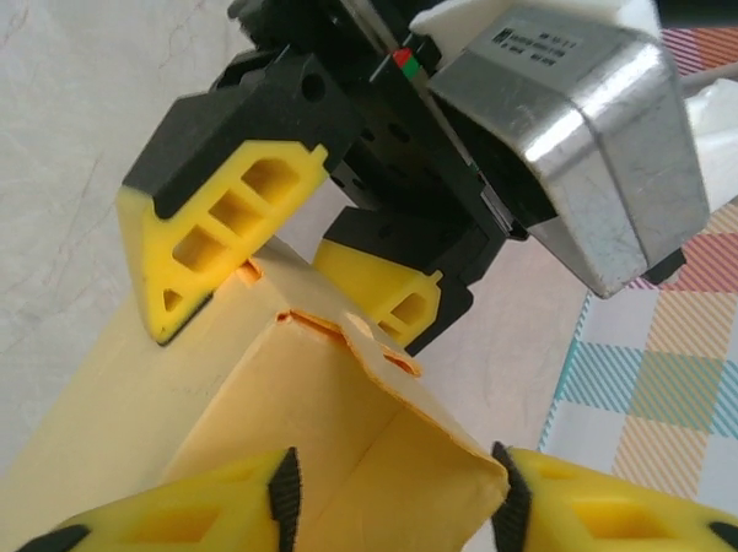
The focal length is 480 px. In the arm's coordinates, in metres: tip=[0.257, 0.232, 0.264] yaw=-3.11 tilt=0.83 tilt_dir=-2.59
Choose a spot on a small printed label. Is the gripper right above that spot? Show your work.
Small printed label: pixel (549, 41)
Going straight down, the gripper lands at: (394, 476)
Offset right in the picture: about 0.010 m
Offset up in the picture: about 0.076 m
Picture right, in the arm's axes = (cos(yaw), sin(yaw)) = (cos(-3.11), sin(-3.11)) = (-1.000, -0.032)
Picture up, in the arm's axes = (-sin(yaw), cos(yaw)) = (0.032, -1.000)
Move = offset right * picture right + offset up * picture up = 0.010 * (-1.000, -0.032) + 0.076 * (0.032, -1.000) = (-0.008, -0.076) m
New position = tip + move = (0.257, 0.232) + (-0.008, -0.076) = (0.249, 0.156) m
Length of the move = sqrt((-0.008)^2 + (-0.076)^2) = 0.076 m
Lined up (within 0.02 m)? 0.076 >= 0.02, so no
